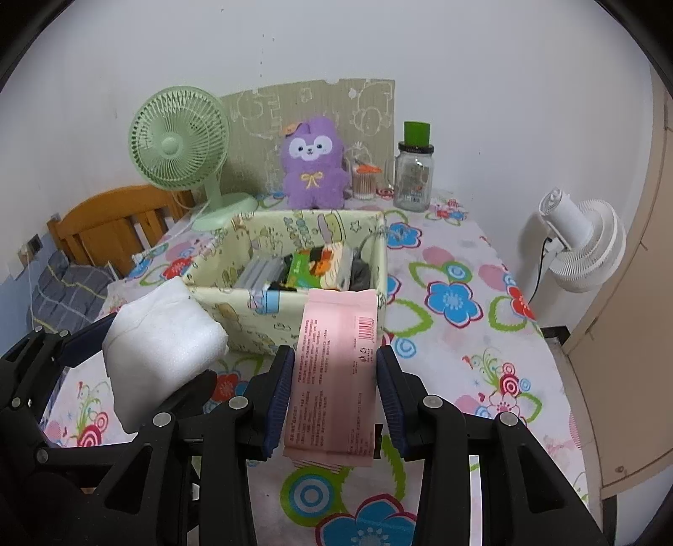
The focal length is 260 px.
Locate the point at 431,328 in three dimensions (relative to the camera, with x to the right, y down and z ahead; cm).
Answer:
(11.3, 4.7, 28.5)

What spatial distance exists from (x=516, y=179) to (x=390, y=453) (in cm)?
72.9

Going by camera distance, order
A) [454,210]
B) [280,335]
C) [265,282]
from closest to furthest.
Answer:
[280,335] < [265,282] < [454,210]

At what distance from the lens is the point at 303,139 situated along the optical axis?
48.0cm

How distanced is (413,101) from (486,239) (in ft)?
1.155

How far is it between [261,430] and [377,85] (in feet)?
2.068

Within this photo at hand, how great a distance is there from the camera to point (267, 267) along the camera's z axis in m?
0.301

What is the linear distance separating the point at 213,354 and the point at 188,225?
530 mm

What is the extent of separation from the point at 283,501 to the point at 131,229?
0.937m

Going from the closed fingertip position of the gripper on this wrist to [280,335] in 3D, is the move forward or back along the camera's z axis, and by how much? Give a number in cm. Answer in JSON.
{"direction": "forward", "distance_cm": 10.2}

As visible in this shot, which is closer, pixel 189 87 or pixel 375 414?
pixel 375 414

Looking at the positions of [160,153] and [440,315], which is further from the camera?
[160,153]

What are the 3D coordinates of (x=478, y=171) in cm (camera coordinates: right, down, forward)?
(37.3, -30.2, 55.1)

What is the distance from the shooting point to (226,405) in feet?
0.238

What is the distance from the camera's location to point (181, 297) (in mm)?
128

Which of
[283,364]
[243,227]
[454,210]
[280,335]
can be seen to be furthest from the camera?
[454,210]

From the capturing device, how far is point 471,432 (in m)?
0.063

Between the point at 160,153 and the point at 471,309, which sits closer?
the point at 471,309

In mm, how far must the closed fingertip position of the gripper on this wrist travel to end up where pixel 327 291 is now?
38

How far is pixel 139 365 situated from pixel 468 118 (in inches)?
27.94

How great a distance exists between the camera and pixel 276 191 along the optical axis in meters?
0.634

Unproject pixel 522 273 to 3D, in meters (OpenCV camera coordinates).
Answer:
(0.666, -0.051, 0.745)

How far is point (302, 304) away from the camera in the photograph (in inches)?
7.80

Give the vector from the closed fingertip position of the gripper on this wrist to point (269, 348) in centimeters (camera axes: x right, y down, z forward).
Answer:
(-6.7, 2.6, 12.2)

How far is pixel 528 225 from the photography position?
62.6 centimetres

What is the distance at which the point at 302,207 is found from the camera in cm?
51.1

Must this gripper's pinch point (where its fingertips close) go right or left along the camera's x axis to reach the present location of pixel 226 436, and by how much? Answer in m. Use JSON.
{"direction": "left", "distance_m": 0.031}
